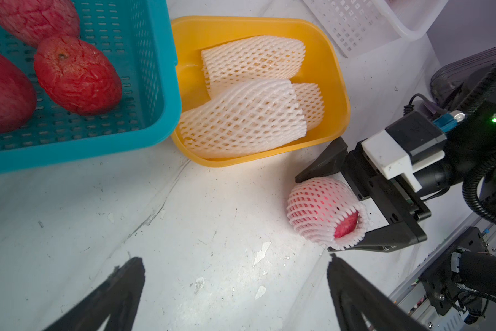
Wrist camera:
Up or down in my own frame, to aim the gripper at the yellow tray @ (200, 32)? up
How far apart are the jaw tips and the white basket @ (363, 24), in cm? ~37.0 centimetres
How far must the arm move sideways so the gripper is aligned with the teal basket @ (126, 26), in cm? 15.0 centimetres to the left
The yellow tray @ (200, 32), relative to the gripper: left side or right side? left
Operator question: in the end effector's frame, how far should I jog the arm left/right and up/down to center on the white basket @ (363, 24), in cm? 19.3 centimetres to the right / 13.7 centimetres up
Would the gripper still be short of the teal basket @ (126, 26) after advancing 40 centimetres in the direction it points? no
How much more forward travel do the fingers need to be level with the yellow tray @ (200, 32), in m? ~0.203 metres
